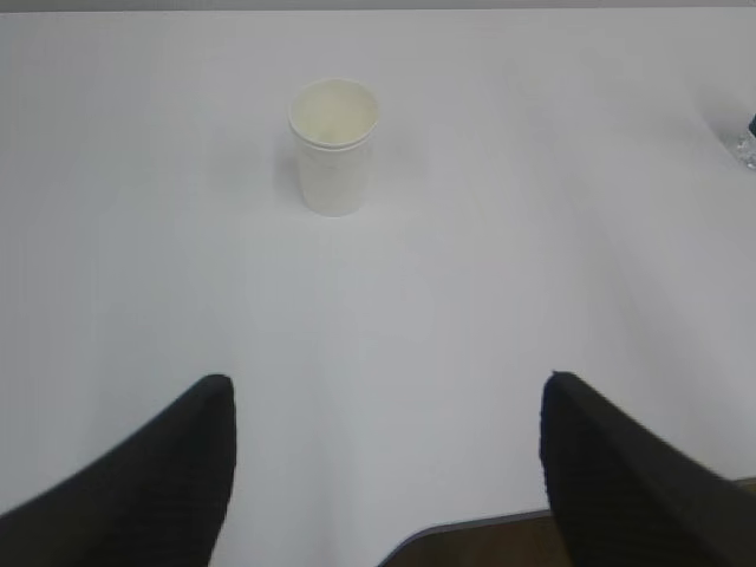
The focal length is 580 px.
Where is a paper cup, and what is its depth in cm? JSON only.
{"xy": [334, 111], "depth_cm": 45.8}
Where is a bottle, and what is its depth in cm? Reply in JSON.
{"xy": [744, 148], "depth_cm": 55.9}
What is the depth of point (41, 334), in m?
0.391
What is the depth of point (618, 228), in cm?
48.5
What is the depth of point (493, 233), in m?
0.474
